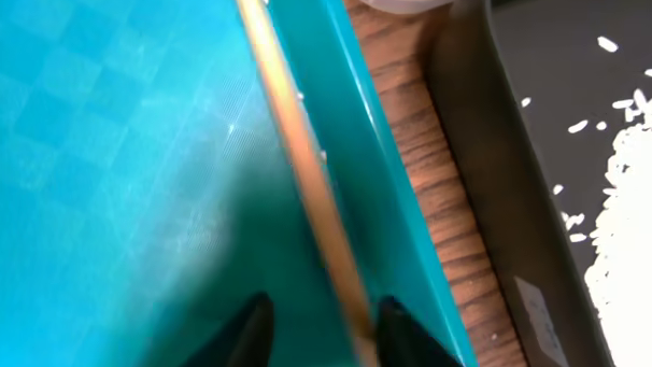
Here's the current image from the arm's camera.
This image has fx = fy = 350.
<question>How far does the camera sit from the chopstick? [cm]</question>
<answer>9.9 centimeters</answer>
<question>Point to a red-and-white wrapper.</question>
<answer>I can't answer that: there isn't a red-and-white wrapper in the photo.</answer>
